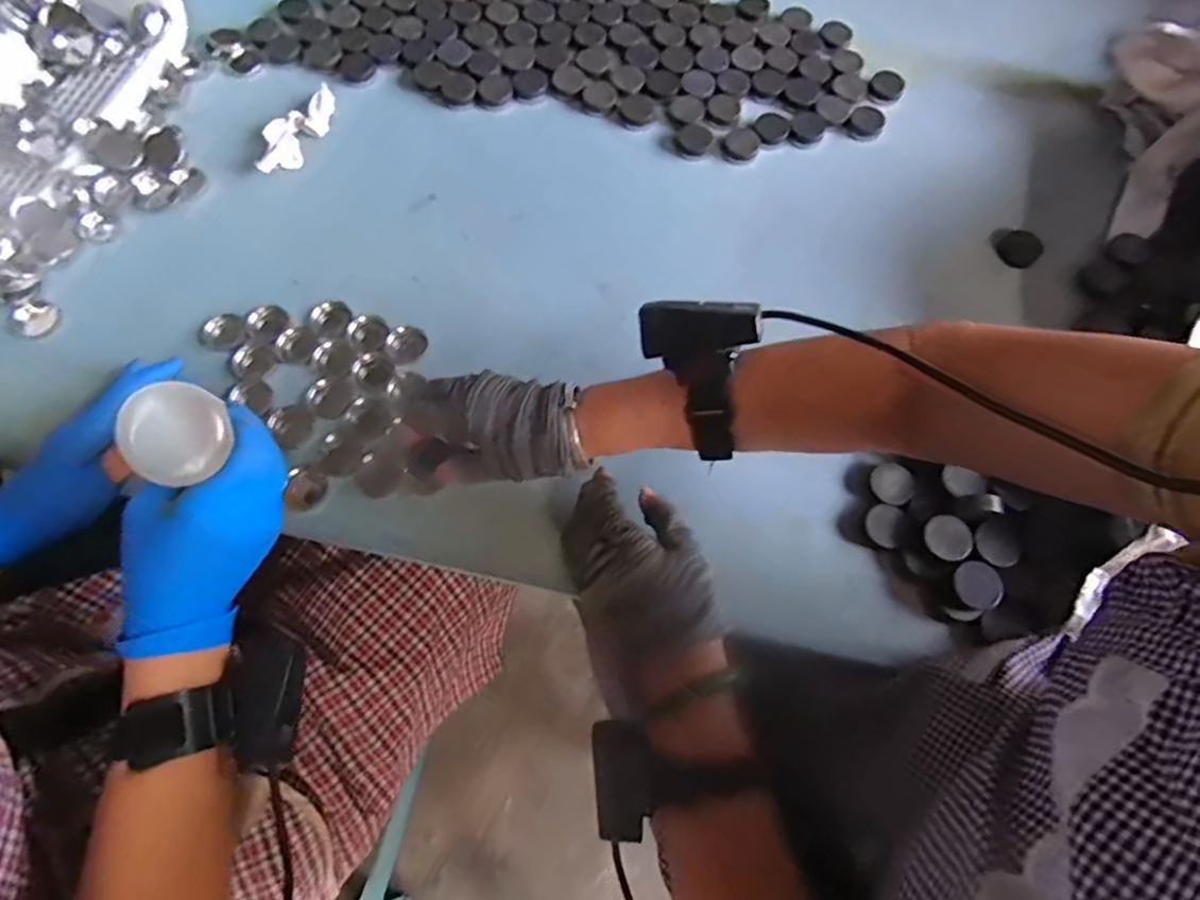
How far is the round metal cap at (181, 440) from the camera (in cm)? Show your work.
Opposite edges: (113, 434), (234, 434)
Physical size ~ 6.6 cm
Size in pixels = 234 - 113 = 121 px
Focal length ~ 640 px
Depth = focal length * physical size / size in pixels = 640 * 6.6 / 121 = 34.9 cm
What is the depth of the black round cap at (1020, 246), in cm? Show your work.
Opposite edges: (991, 247), (1044, 247)
Physical size ~ 4.7 cm
Size in pixels = 1044 - 991 = 53 px
Depth = focal length * physical size / size in pixels = 640 * 4.7 / 53 = 56.8 cm
